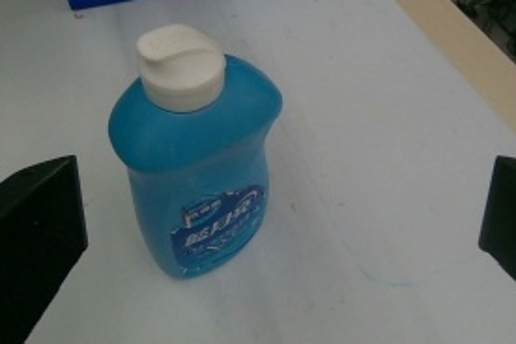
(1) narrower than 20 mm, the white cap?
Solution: No
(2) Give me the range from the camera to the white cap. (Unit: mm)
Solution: Approximately 145 mm
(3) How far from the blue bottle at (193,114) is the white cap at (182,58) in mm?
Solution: Approximately 25 mm
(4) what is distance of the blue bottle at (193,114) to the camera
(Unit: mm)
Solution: Approximately 161 mm
